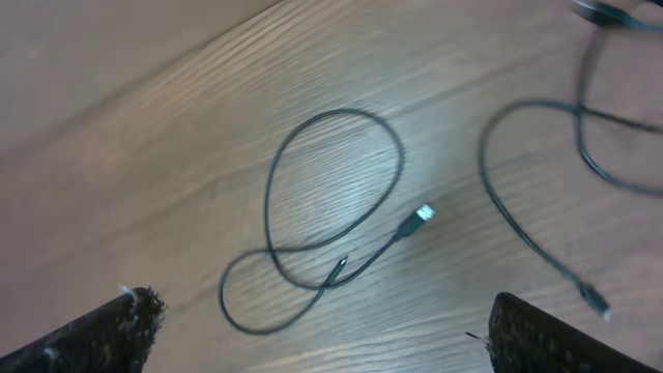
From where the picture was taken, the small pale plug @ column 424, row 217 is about 33.7 centimeters away.
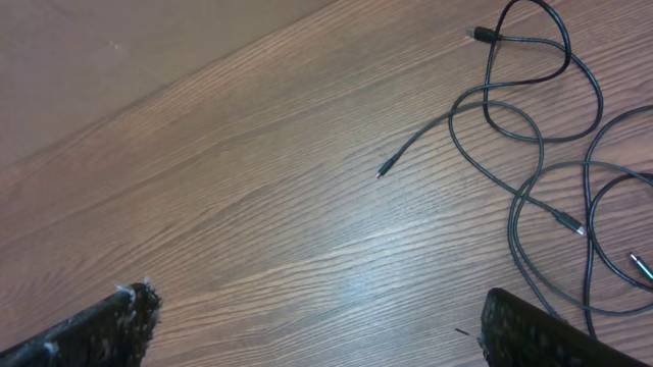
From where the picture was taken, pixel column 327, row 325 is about 42.3 centimeters away.
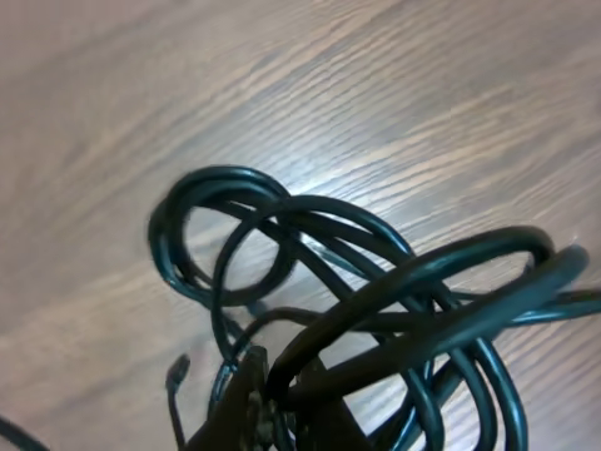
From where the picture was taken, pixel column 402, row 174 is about 34.4 centimeters away.
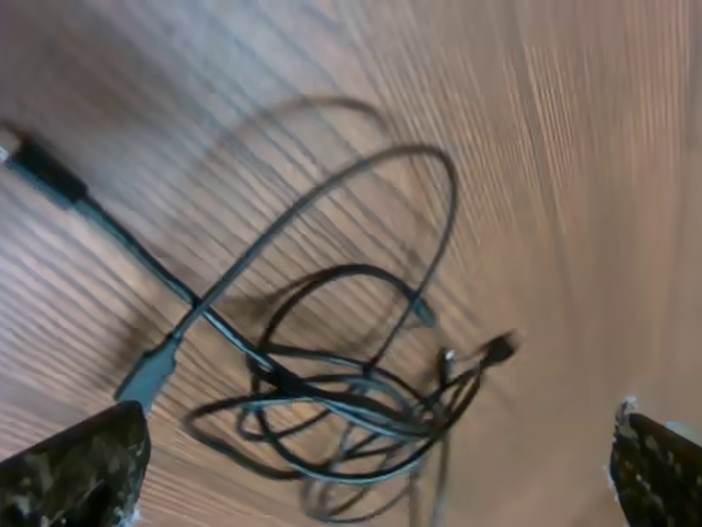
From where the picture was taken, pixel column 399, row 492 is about 41.7 centimeters away.
